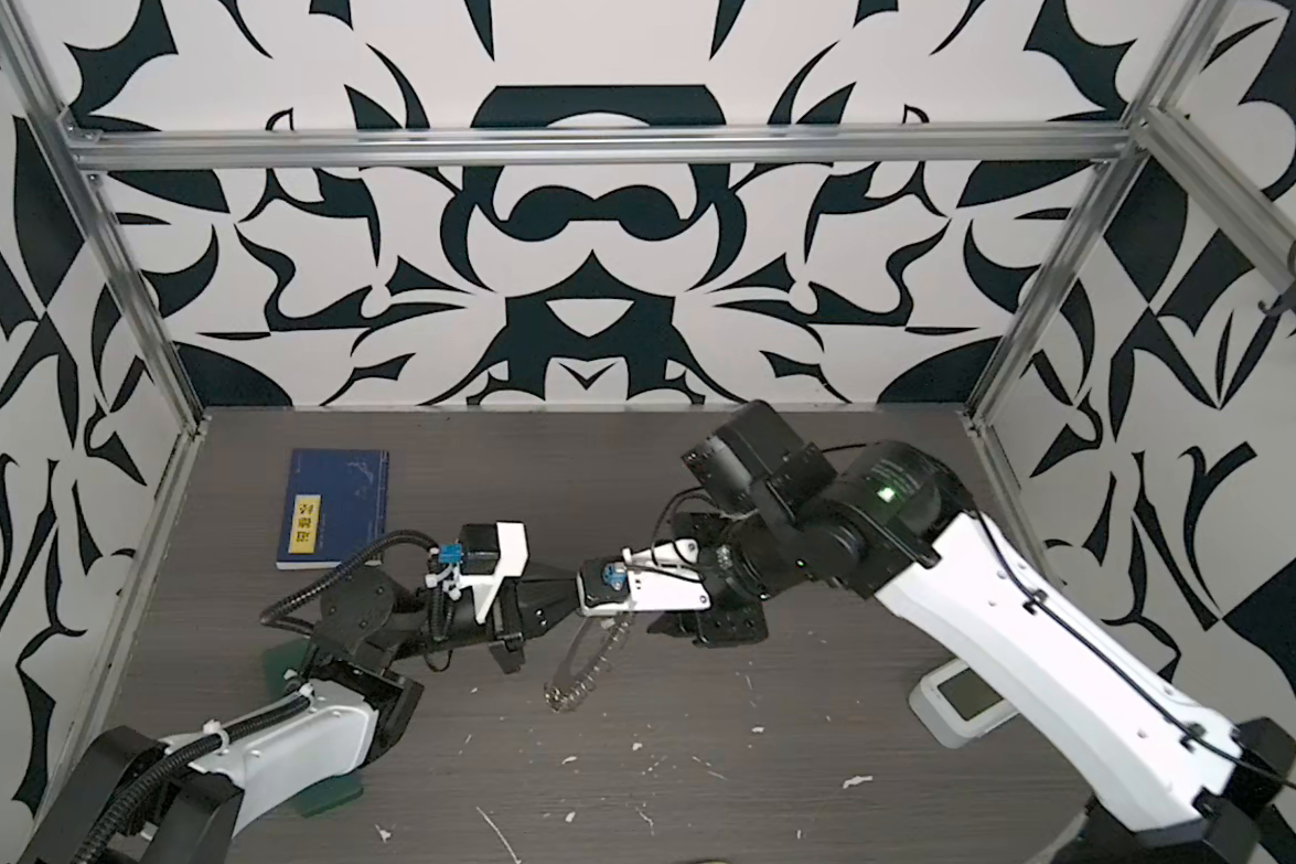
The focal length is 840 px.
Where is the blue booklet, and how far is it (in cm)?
(335, 507), 110.3 cm
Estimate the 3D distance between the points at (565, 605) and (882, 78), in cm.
68.1
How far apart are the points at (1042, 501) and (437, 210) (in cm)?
90.7
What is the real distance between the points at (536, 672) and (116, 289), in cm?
78.3
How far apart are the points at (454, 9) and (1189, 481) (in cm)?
90.3
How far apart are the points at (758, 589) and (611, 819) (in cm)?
40.0
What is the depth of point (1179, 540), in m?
0.889
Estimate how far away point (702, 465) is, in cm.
55.1
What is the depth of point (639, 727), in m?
0.922
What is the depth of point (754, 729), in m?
0.921
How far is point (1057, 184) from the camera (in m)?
1.008
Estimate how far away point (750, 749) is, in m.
0.913
